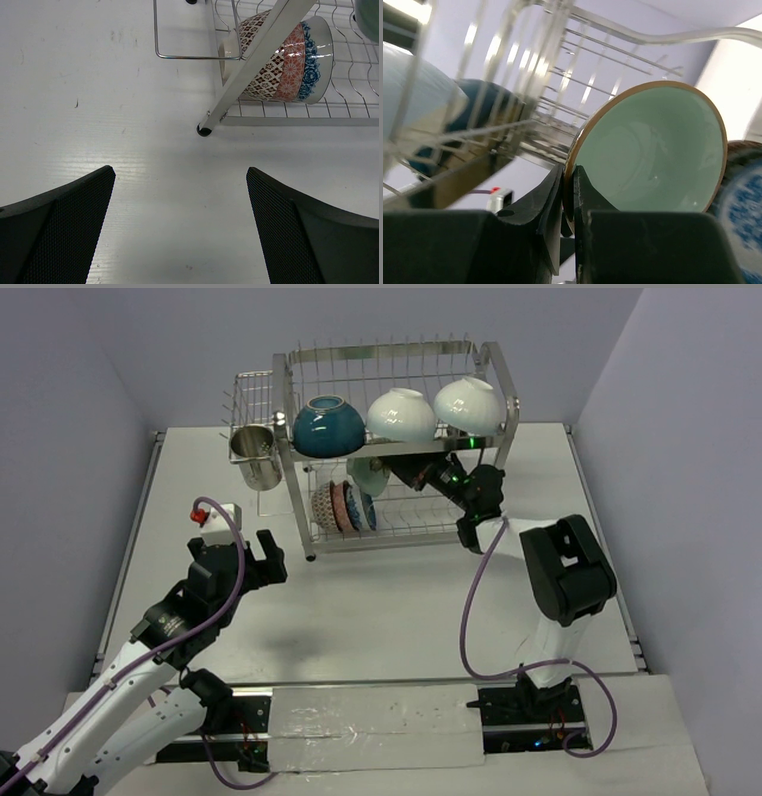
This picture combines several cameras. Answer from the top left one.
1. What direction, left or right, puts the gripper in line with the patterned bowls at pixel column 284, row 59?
right
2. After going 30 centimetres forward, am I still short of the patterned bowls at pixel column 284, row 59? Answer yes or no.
no
